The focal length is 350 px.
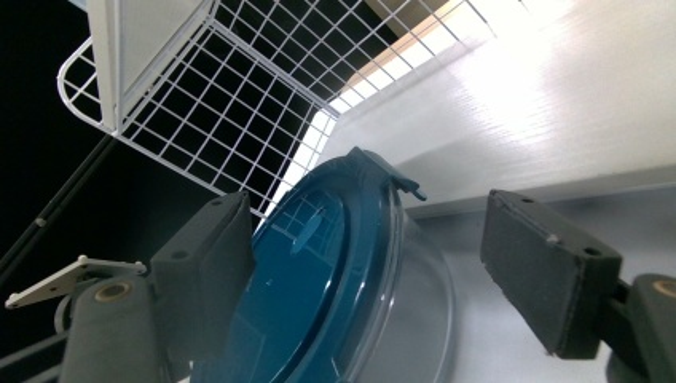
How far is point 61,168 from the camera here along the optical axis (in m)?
1.106

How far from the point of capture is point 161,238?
3.958 ft

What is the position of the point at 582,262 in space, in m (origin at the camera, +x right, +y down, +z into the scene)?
(0.046, 0.013, 0.065)

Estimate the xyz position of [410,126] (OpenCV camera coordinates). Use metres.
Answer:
(0.054, -0.047, 0.255)

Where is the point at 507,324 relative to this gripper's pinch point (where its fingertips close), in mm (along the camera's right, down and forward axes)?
(57, 45, 21)

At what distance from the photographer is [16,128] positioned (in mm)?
1054

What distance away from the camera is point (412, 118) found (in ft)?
0.855

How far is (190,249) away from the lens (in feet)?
0.228

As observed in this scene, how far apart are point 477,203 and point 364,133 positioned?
0.169 metres

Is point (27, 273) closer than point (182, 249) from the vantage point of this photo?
No

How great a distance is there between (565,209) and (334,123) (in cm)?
30.6

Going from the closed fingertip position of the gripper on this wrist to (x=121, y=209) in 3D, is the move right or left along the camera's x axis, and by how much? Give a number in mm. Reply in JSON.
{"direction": "left", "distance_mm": 735}

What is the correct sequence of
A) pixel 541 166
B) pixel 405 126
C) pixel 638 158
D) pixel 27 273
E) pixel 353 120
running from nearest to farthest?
1. pixel 638 158
2. pixel 541 166
3. pixel 405 126
4. pixel 353 120
5. pixel 27 273

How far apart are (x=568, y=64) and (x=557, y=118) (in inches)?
1.26

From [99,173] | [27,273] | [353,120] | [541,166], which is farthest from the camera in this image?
[99,173]

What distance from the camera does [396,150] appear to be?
0.253 m

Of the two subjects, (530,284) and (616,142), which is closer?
(530,284)

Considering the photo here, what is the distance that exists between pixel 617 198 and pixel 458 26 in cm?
20.3

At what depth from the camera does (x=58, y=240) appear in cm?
105.9

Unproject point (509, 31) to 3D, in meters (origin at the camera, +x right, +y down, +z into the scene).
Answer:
(0.108, -0.100, 0.216)

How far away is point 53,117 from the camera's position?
1.111 meters

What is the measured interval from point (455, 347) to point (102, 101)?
0.891 feet

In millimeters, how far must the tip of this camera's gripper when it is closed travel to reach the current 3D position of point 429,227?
95

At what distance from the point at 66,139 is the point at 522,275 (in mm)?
1409

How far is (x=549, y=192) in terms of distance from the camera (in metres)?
0.140

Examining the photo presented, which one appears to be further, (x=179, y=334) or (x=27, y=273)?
(x=27, y=273)

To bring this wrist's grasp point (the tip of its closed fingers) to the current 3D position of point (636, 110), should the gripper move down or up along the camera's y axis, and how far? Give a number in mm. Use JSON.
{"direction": "up", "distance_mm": 35}
